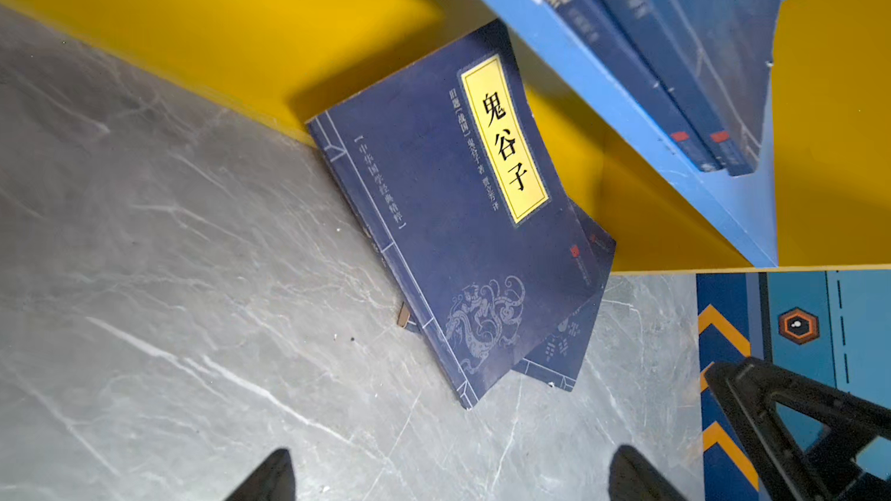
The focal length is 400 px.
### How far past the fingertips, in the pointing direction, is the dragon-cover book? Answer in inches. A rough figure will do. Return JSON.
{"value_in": 6}

